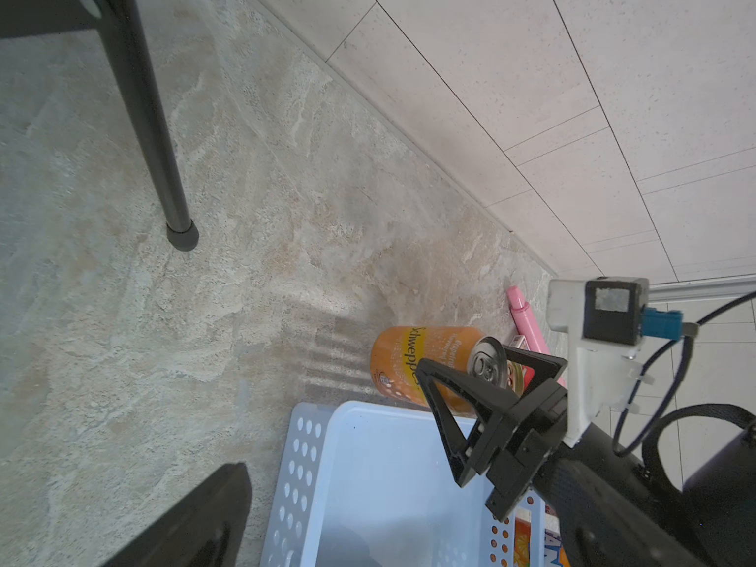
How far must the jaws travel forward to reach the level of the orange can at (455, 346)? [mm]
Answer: 141 mm.
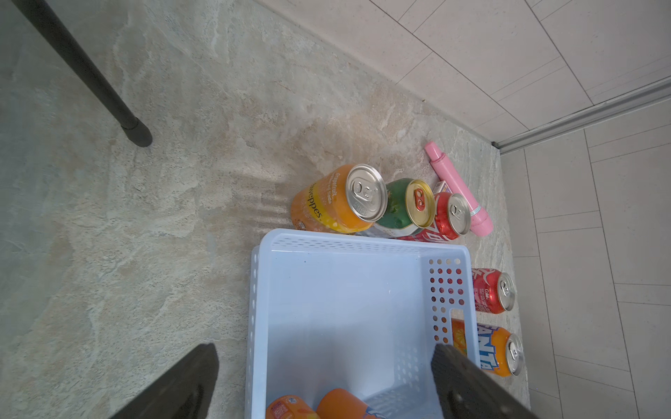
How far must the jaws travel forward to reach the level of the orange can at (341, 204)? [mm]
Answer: 134 mm.
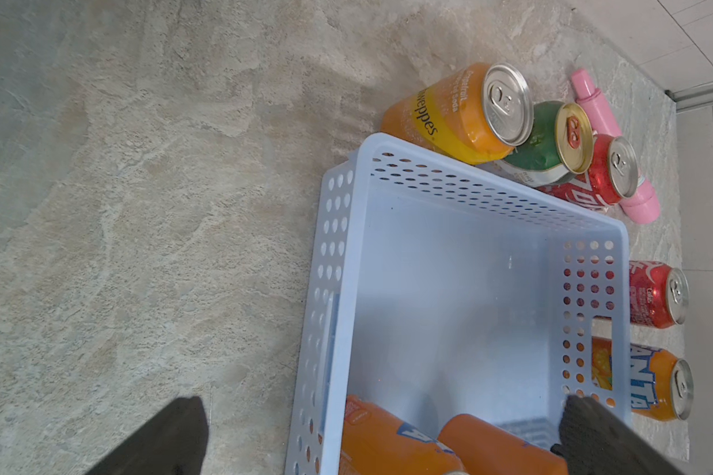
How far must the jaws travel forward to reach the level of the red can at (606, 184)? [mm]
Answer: 242 mm.
